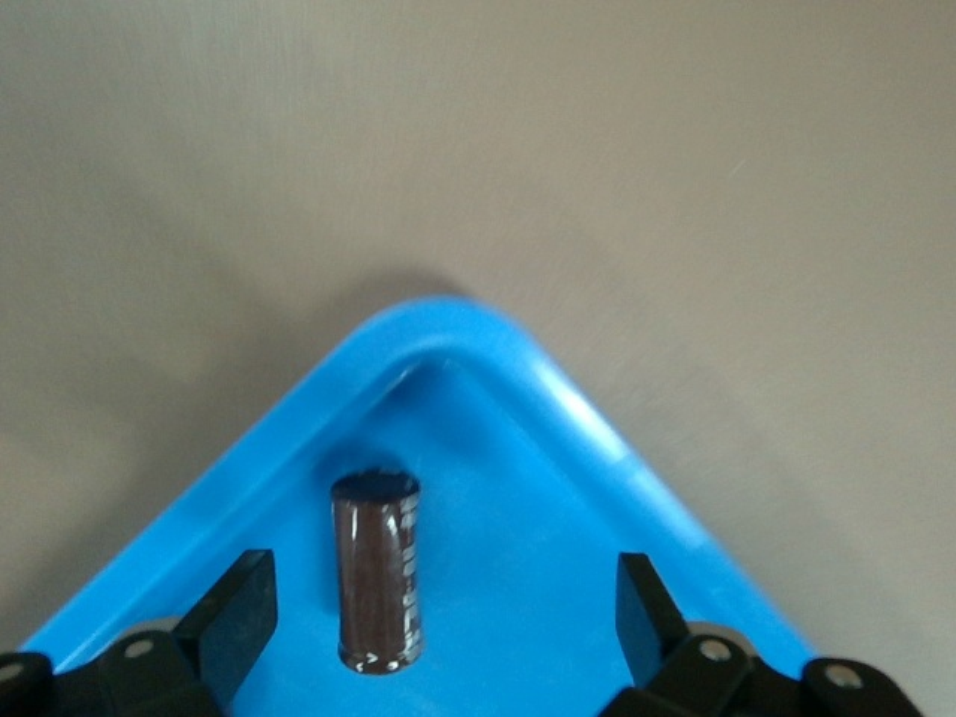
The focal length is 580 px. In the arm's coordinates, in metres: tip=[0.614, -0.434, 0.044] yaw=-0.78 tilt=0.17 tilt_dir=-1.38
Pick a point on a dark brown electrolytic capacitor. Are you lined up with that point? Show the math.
Dark brown electrolytic capacitor: pixel (375, 568)
Spot straight below the gripper: (436, 513)
Error right in the image ≈ -0.021 m
Error up in the image ≈ -0.008 m
Image right, in the arm's axes = (cos(yaw), sin(yaw)) = (cos(-0.78), sin(-0.78)) = (0.711, -0.703)
Image up, in the arm's axes = (-sin(yaw), cos(yaw)) = (0.703, 0.711)
Move = error right × image right + error up × image up = -0.021 × (0.711, -0.703) + (-0.008) × (0.703, 0.711) = (-0.021, 0.009) m
Goal = tip + move = (0.614, -0.434) + (-0.021, 0.009) = (0.593, -0.425) m
Distance to move = √((-0.021)² + 0.009²) = 0.023 m
Lined up (within 0.02 m)? 0.023 ≥ 0.02, so no
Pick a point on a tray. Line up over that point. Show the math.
Tray: pixel (224, 516)
Spot straight below the gripper: (436, 513)
Error right in the image ≈ -0.064 m
Error up in the image ≈ 0.017 m
Image right, in the arm's axes = (cos(yaw), sin(yaw)) = (cos(-0.78), sin(-0.78)) = (0.711, -0.703)
Image up, in the arm's axes = (-sin(yaw), cos(yaw)) = (0.703, 0.711)
Move = error right × image right + error up × image up = -0.064 × (0.711, -0.703) + 0.017 × (0.703, 0.711) = (-0.034, 0.057) m
Goal = tip + move = (0.614, -0.434) + (-0.034, 0.057) = (0.580, -0.377) m
Distance to move = √((-0.034)² + 0.057²) = 0.066 m
Lined up to begin with (within 0.02 m)? 0.066 ≥ 0.02, so no
